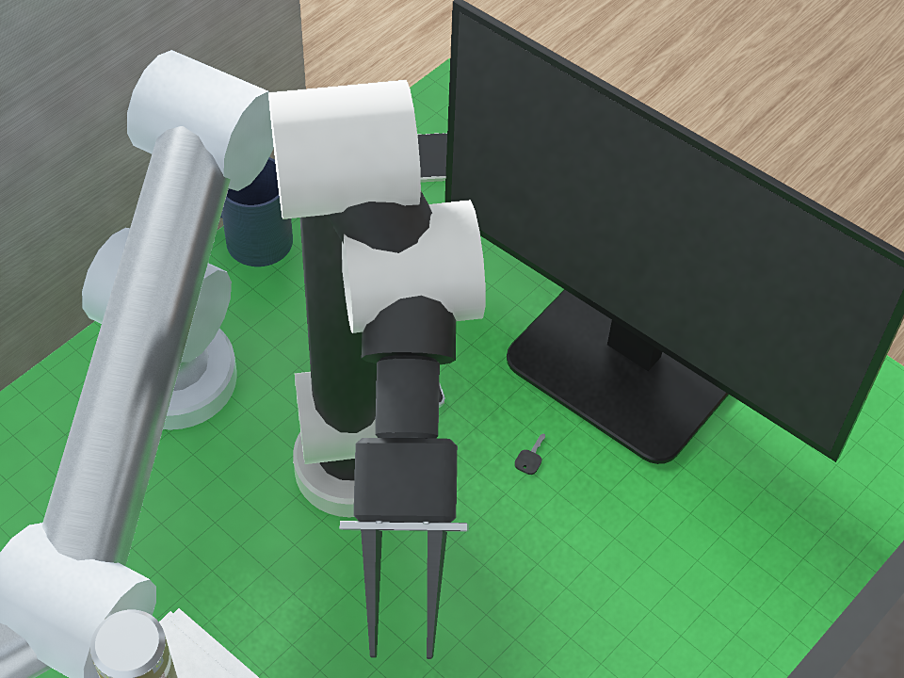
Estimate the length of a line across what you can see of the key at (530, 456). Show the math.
True size ≈ 4.7 cm
Endpoints: (522, 471), (543, 434)
Size in pixels = √((543 - 522)² + (471 - 434)²) = 43 px
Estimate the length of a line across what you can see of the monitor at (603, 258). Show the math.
True size ≈ 50.3 cm
Endpoints: (446, 168), (862, 406)
Size in pixels = √((862 - 446)² + (406 - 168)²) = 479 px
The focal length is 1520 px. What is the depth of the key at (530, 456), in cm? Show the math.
Distance from the camera = focal length · true size / size in pixels = 1520 · 4.7 / 43 = 166.1 cm
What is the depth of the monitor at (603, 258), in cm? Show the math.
Distance from the camera = focal length · true size / size in pixels = 1520 · 50.3 / 479 = 159.6 cm
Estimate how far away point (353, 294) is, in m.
1.085
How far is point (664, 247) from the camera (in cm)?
147.3
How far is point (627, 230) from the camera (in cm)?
149.3
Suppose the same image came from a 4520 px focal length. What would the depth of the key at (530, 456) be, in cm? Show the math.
Distance from the camera = focal length · true size / size in pixels = 4520 · 4.7 / 43 = 494.0 cm
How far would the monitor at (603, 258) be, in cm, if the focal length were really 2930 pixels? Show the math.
Distance from the camera = focal length · true size / size in pixels = 2930 · 50.3 / 479 = 307.7 cm
